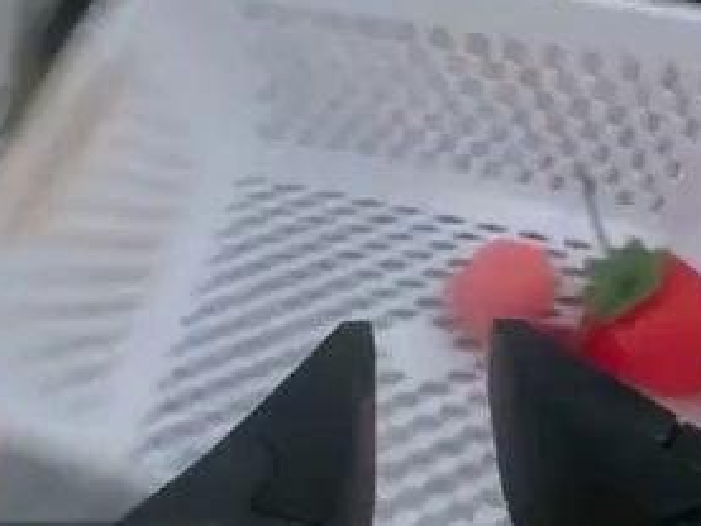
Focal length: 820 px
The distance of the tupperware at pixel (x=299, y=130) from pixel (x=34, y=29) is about 11.5 cm.
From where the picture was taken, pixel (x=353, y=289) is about 26.2 cm away.
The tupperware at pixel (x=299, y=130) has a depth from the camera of 27.5 cm.
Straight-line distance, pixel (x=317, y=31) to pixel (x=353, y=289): 8.1 cm.
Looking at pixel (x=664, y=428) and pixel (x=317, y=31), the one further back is pixel (x=317, y=31).
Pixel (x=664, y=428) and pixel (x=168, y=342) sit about 19.8 cm from each other.
